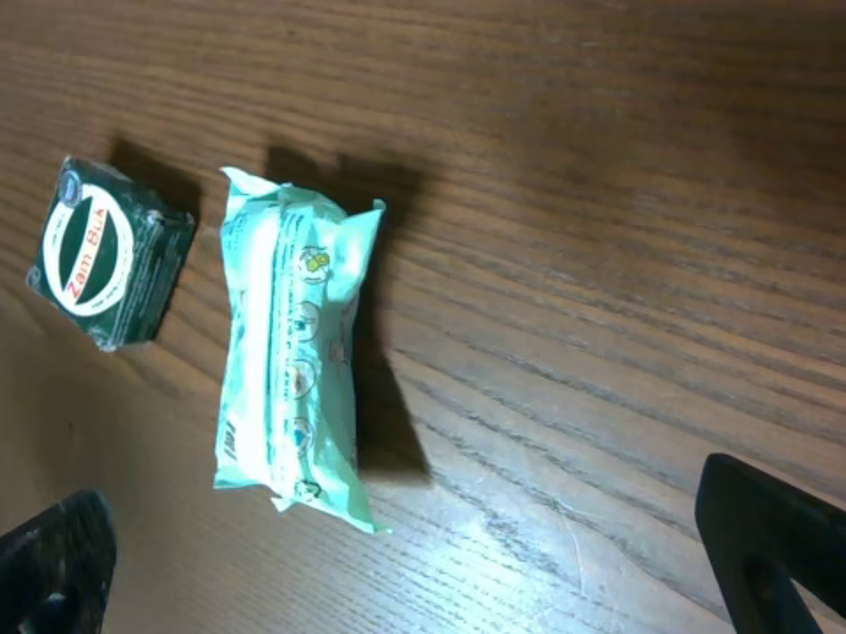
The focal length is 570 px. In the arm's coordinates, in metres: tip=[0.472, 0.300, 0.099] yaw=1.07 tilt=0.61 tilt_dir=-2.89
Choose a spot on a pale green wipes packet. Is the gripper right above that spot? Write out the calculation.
Pale green wipes packet: pixel (296, 249)
Spot straight below the gripper: (523, 423)
Offset right in the picture ≈ -0.059 m
Offset up in the picture ≈ 0.054 m
Picture right, in the arm's axes = (cos(yaw), sin(yaw)) = (cos(1.07), sin(1.07)) = (0.480, 0.877)
Picture up, in the arm's axes = (-sin(yaw), cos(yaw)) = (-0.877, 0.480)
Move = offset right × picture right + offset up × picture up = -0.059 × (0.480, 0.877) + 0.054 × (-0.877, 0.480) = (-0.076, -0.026) m
Goal = tip + move = (0.472, 0.300) + (-0.076, -0.026) = (0.396, 0.274) m
Distance to move = √((-0.076)² + (-0.026)²) = 0.080 m
Lined up (within 0.02 m)? 0.080 ≥ 0.02, so no
